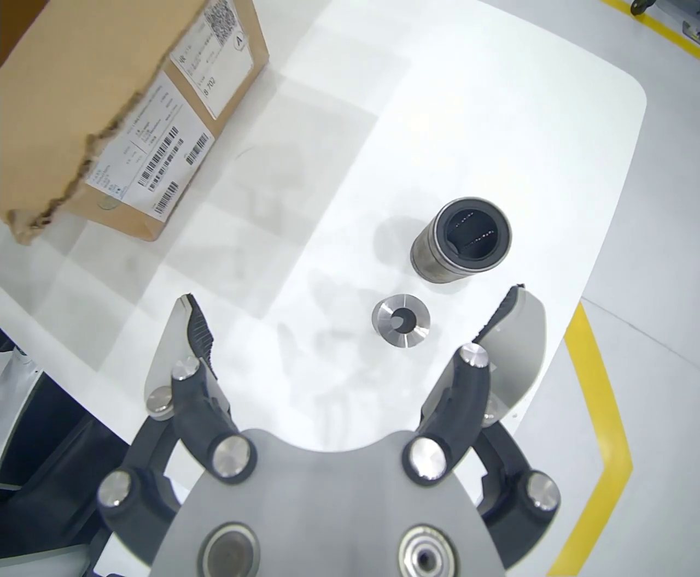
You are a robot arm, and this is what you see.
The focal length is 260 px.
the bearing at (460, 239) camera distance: 0.22 meters
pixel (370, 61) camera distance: 0.26 meters
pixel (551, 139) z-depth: 0.24 meters
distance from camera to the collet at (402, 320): 0.19 meters
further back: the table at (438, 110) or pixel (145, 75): The table at (438, 110)
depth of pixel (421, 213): 0.24 meters
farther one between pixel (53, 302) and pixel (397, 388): Pixel (53, 302)
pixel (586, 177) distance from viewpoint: 0.23 meters
